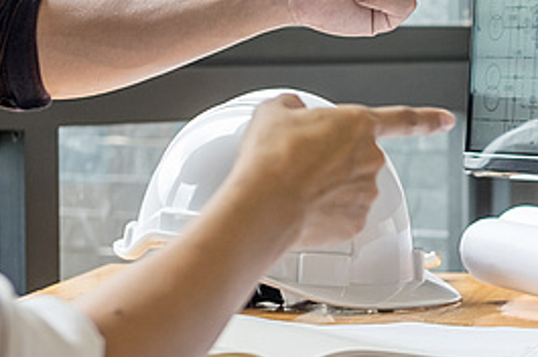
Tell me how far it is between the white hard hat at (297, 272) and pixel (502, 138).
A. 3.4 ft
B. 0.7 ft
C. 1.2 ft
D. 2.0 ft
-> B
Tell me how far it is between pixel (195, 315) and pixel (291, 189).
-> 0.3 ft
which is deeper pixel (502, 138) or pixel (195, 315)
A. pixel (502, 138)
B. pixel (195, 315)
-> A
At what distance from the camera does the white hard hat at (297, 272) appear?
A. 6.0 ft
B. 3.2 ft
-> A
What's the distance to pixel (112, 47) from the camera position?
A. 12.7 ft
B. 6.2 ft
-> B
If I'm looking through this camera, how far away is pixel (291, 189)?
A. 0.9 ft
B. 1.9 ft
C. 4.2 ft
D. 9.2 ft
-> C
